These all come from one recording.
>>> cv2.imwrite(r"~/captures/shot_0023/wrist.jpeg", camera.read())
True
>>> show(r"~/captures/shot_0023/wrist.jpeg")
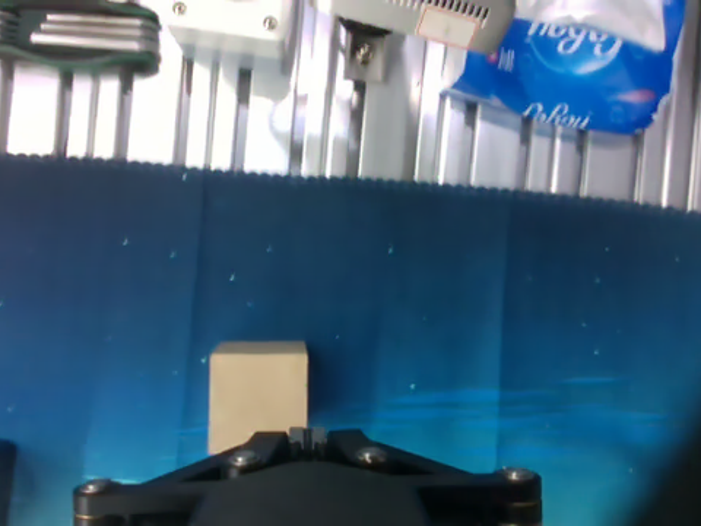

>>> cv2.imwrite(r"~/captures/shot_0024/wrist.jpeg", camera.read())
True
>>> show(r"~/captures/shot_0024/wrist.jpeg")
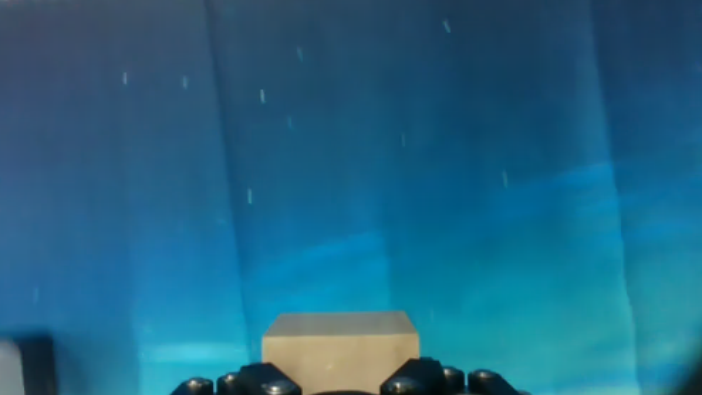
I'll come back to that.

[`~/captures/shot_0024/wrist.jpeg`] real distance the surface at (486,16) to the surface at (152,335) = 26 centimeters.
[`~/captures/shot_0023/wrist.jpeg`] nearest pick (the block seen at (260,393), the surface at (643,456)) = The block seen at (260,393).
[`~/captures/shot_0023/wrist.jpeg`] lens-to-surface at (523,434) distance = 47 centimeters.
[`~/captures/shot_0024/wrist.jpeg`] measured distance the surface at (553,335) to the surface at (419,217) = 10 centimeters.
